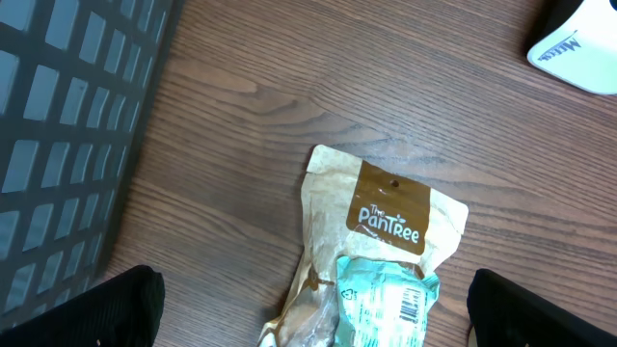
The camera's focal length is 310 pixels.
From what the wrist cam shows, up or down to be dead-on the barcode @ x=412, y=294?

In the picture, down.

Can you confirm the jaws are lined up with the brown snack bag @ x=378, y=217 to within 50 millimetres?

Nope

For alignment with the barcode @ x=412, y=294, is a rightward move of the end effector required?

Yep

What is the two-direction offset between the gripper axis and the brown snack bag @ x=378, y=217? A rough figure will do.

Go 57 millimetres to the right and 73 millimetres down.

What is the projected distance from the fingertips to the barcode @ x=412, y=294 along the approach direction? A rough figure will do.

About 102 millimetres along the axis.

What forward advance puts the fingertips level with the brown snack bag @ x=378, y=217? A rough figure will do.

I'd say 145 millimetres.

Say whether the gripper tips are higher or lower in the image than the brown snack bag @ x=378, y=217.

The gripper tips are lower in the image.

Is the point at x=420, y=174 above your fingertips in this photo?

Yep.

